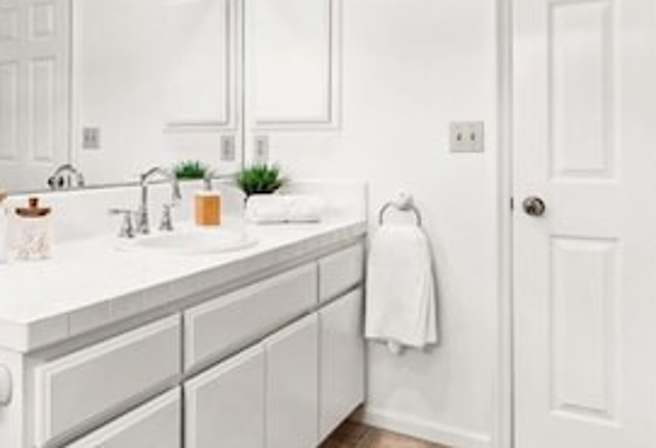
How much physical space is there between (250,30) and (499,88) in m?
1.01

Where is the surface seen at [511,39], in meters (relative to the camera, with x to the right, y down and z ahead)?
(0.60, -0.64, 2.51)

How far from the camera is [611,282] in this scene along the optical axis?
98.8 inches

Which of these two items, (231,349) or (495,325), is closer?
(231,349)

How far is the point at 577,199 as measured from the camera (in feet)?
8.21

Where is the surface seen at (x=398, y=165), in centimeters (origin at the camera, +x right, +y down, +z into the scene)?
(23, -22, 267)

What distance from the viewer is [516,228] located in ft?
8.47

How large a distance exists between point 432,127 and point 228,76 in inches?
32.3

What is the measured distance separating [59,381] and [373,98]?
183cm

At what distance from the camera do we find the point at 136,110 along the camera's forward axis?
2.26m

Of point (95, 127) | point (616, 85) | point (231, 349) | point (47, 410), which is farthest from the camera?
point (616, 85)

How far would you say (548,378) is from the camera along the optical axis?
8.56 ft

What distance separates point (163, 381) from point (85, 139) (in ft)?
2.95

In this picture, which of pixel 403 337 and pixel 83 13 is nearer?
pixel 83 13

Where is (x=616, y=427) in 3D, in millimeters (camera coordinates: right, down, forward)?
(874, 638, 2550)

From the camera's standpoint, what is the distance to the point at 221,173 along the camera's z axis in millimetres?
2733

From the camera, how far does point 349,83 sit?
2.71 m

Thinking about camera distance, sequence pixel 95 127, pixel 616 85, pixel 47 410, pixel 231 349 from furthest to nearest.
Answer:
pixel 616 85 → pixel 95 127 → pixel 231 349 → pixel 47 410

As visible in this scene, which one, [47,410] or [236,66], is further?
[236,66]

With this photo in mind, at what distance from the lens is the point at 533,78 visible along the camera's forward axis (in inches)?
98.4

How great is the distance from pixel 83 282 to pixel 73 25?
0.93 m

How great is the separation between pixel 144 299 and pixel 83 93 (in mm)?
915

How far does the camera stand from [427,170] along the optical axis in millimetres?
2639
